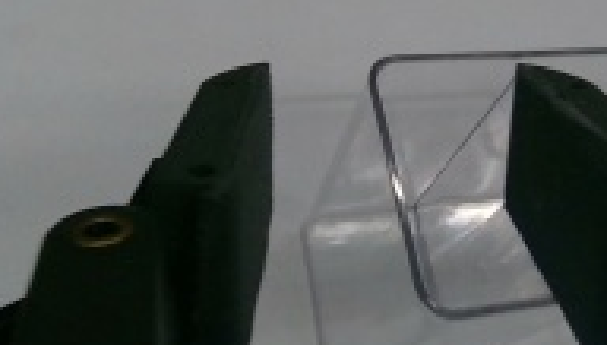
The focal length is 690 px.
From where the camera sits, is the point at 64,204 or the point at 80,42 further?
the point at 80,42

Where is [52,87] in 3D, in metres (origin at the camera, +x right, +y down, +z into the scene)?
(-0.092, -0.032, 0.257)

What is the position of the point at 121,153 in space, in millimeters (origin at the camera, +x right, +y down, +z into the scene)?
(-65, -7, 250)

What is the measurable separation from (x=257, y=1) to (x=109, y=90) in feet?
0.24

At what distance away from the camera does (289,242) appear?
24.6 cm

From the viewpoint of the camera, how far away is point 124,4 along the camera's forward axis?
0.907 feet

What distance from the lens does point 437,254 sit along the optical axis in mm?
252

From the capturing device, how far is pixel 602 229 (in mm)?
83

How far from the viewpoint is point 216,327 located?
84 millimetres

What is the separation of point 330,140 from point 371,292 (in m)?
0.06

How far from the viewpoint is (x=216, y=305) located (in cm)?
8.3

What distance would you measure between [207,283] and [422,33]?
23.2 centimetres

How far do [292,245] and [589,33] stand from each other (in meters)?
0.17

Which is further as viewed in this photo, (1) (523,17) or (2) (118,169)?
(1) (523,17)

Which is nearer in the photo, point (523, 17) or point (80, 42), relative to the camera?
point (80, 42)

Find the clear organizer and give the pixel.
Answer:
[469,229]

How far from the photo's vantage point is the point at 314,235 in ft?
0.81

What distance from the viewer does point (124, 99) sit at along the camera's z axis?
260mm
